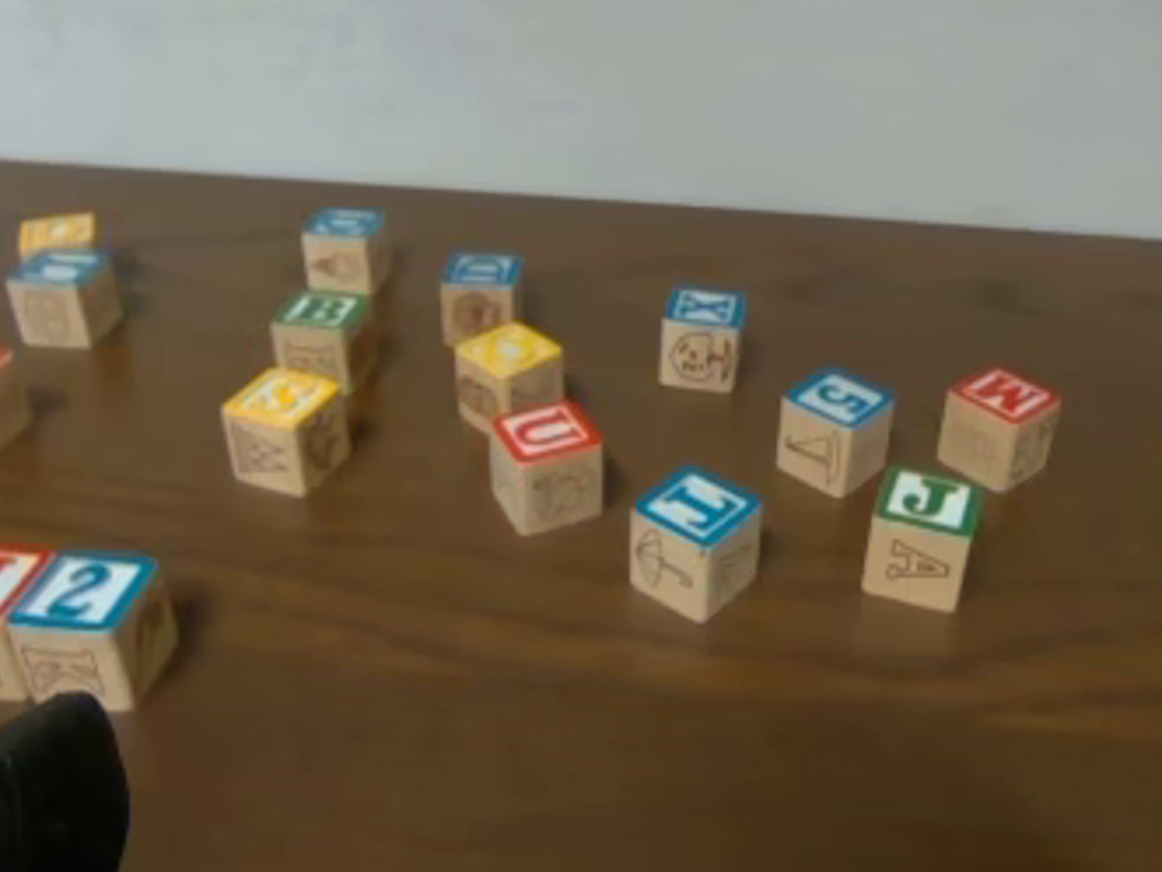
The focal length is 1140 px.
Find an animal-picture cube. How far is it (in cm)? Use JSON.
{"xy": [89, 621], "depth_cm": 29.3}
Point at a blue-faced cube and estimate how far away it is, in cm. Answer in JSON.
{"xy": [68, 302], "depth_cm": 45.9}
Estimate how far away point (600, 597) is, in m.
0.36
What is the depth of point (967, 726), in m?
0.32
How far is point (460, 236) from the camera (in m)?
0.58
